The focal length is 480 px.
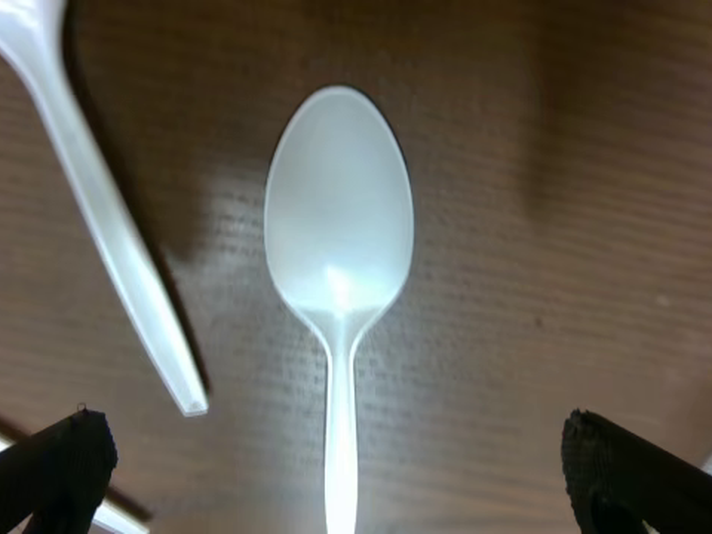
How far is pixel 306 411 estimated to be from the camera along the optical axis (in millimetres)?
153

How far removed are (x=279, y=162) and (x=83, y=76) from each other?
0.05 metres

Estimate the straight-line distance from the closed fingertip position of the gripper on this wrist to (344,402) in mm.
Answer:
58

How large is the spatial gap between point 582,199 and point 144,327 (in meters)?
0.12

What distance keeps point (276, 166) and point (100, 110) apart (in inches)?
1.64

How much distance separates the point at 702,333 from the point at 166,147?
0.523ft

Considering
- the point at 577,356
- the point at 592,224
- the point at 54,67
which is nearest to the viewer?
the point at 54,67

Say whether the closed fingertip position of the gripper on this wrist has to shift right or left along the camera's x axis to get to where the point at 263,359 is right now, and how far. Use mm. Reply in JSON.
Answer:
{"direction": "left", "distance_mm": 22}

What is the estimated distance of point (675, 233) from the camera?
5.16 inches

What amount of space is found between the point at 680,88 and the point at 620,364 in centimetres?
8.1

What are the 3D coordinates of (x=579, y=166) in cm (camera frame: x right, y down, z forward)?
(5.4, -2.4, 12.0)

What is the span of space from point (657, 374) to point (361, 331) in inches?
3.77

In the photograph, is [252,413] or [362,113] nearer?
[362,113]

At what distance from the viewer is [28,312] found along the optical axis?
5.08 inches

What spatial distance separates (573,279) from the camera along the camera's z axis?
136 millimetres

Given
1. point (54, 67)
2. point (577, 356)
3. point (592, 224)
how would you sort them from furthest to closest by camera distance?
point (577, 356) → point (592, 224) → point (54, 67)

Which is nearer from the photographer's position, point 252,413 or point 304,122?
point 304,122

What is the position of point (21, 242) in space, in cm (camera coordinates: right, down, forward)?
(-8.6, -0.6, 11.9)

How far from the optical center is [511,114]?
11.3cm

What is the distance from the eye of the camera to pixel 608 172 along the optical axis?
0.12 m

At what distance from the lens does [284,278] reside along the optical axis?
0.13 meters

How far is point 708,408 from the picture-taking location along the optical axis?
16.3 cm

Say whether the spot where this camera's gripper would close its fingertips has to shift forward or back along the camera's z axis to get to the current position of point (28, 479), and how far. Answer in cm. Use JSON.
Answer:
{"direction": "back", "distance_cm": 2.6}

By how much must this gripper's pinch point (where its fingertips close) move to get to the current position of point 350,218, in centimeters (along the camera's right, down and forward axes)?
(0.5, -4.6, 2.4)

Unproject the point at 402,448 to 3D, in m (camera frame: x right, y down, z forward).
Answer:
(0.016, 0.062, 0.164)

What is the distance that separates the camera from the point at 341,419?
6.12 inches

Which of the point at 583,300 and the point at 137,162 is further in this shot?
the point at 583,300
